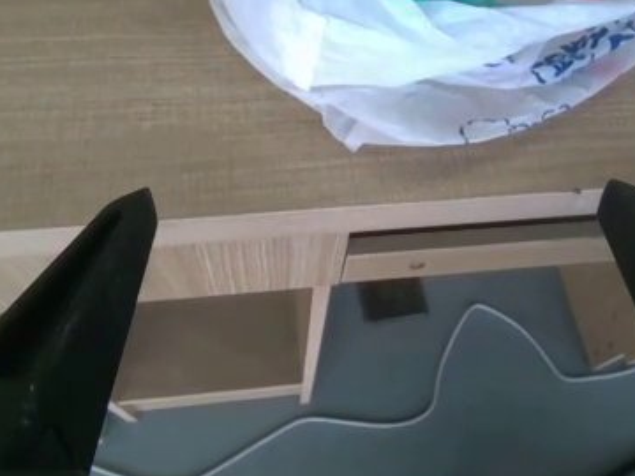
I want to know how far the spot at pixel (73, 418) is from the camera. 8.9 centimetres from the camera.
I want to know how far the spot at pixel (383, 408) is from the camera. 92.8 centimetres from the camera.
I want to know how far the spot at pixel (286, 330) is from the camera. 82.3 centimetres from the camera.
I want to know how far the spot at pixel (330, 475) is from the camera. 87.6 centimetres from the camera.
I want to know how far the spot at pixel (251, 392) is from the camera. 80.5 centimetres from the camera.
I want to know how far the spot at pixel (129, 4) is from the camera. 35.0 centimetres from the camera.
